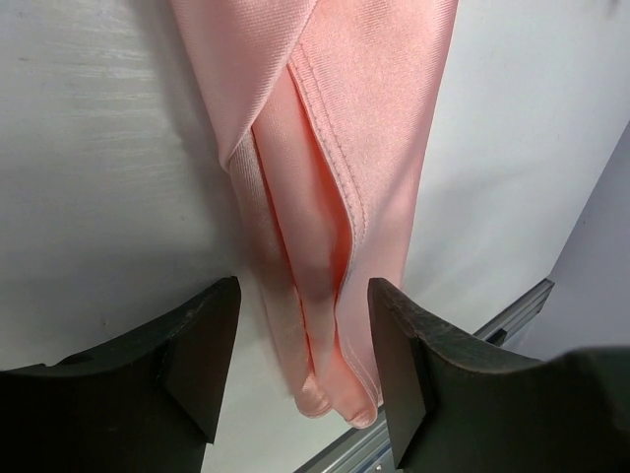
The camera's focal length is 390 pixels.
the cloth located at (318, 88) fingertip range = 2.8 in
